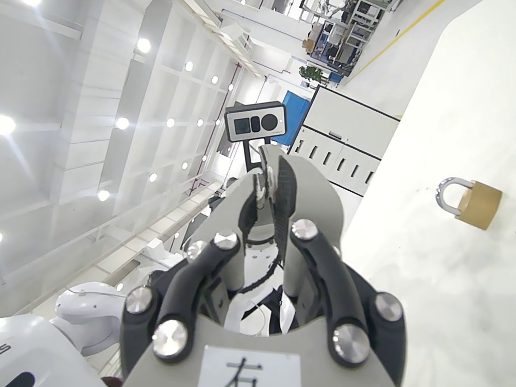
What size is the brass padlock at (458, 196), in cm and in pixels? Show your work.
Real span ≈ 6.0 cm
Edge pixels: (437, 188), (496, 211)
Apparent span = √((496 − 437)² + (211 − 188)²) = 63 px
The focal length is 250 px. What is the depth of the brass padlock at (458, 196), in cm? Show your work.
Depth = focal length × real span ÷ apparent span = 250 × 6.0 ÷ 63 = 23.8 cm
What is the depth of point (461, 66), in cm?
39.5
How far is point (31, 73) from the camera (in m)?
2.52
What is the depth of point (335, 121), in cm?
197.2
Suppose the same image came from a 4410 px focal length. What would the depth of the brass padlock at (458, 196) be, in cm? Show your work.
Depth = focal length × real span ÷ apparent span = 4410 × 6.0 ÷ 63 = 420.0 cm
